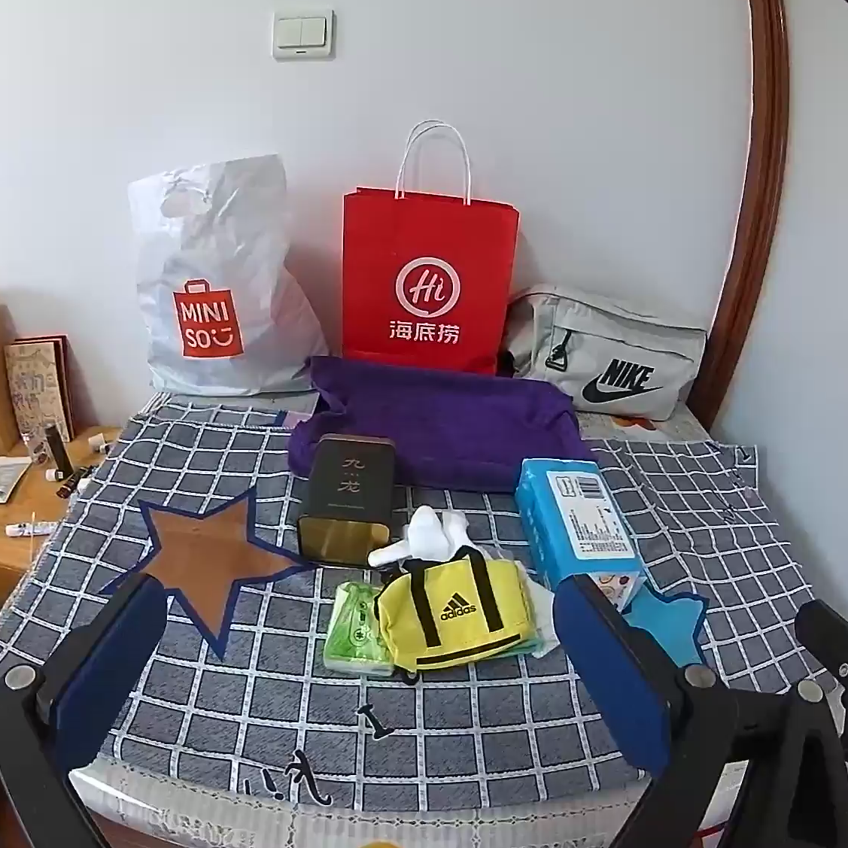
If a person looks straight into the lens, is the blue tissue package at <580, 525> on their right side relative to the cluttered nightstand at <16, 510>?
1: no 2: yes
1
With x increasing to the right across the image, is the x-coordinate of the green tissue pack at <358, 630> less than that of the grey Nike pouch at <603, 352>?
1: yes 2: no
1
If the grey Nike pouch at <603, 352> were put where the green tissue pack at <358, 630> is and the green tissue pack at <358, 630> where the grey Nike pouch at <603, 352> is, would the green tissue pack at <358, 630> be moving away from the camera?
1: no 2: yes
2
